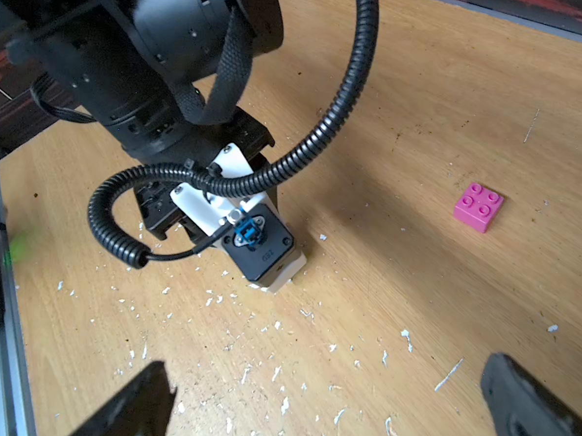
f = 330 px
Operator: Which way, and how far, should the hand shift sideways to be centered on the pink studded plastic brick? I need it in centimeters. Return JSON. Count right as positive.
Robot: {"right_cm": 14.6}
Operator: How far in the gripper's pointing direction does the pink studded plastic brick lie beyond the fingertips? I need it in centimeters. Return JSON.
Robot: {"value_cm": 20.5}
